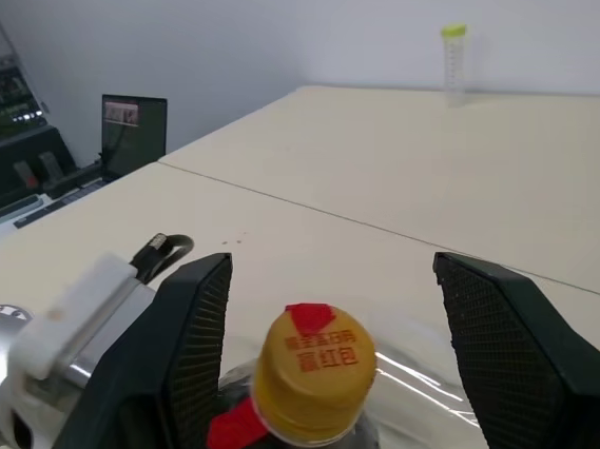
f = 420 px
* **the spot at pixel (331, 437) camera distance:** 10.9cm.
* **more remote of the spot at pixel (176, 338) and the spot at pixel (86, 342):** The spot at pixel (86, 342).
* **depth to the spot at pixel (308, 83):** 83.2cm.
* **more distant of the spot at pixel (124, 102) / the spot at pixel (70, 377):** The spot at pixel (124, 102).
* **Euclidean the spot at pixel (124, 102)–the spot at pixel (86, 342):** 90.3cm.
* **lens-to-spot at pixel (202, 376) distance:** 7.5cm.
